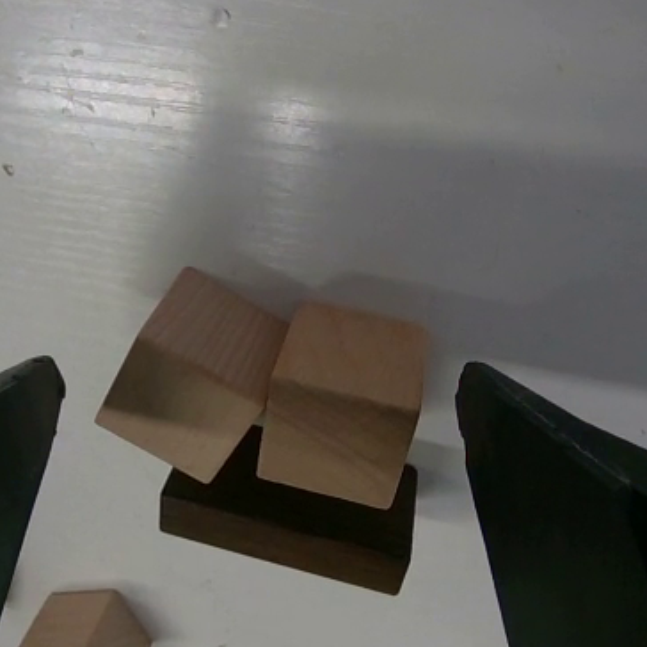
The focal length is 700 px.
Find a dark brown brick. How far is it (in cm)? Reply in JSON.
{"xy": [294, 525], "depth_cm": 16.2}
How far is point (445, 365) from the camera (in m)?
0.162
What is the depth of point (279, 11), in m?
0.129
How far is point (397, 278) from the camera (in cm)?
15.3
